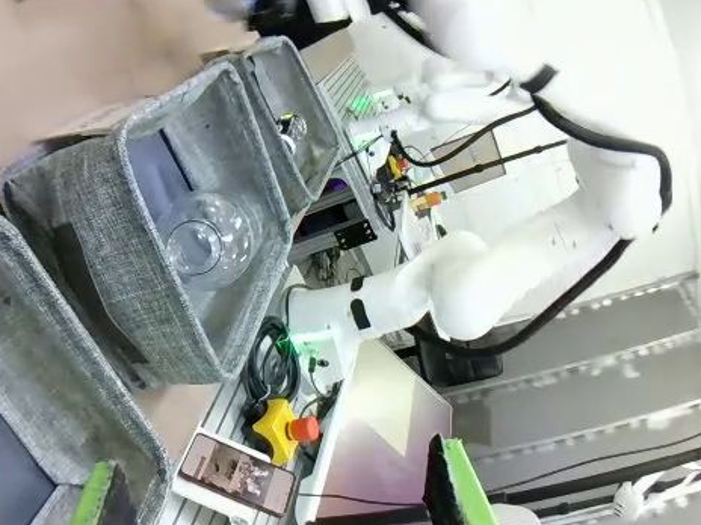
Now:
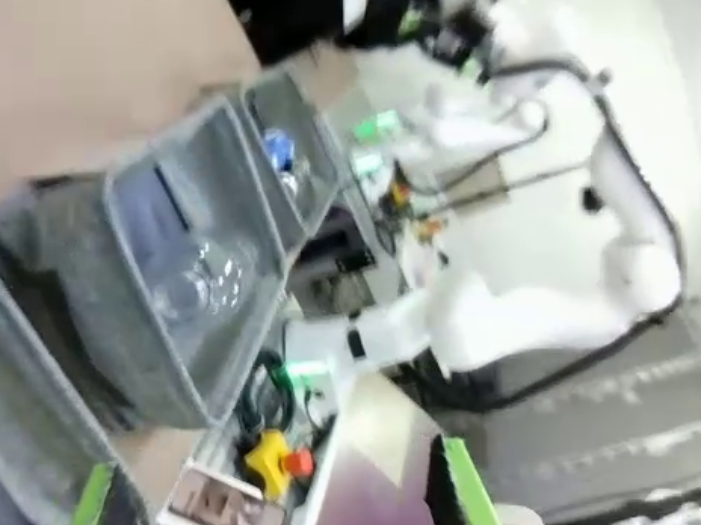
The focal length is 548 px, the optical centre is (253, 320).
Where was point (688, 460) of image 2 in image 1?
[687, 428]
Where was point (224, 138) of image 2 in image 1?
[228, 100]
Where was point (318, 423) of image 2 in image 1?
[322, 391]
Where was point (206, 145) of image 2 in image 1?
[210, 108]
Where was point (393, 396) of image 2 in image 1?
[395, 365]
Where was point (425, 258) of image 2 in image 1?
[423, 231]
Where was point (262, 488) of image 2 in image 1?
[270, 453]
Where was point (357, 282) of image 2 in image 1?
[356, 259]
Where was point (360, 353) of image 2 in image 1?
[363, 322]
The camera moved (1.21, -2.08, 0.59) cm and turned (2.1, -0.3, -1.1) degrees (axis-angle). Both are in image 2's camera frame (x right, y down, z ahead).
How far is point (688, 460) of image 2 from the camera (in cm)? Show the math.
Match in image 1: (687, 428)
Lens distortion: too large to triangulate
Depth ~ 218.5 cm
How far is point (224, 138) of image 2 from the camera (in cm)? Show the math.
Match in image 1: (228, 100)
Lens distortion: too large to triangulate
Depth ~ 56.8 cm
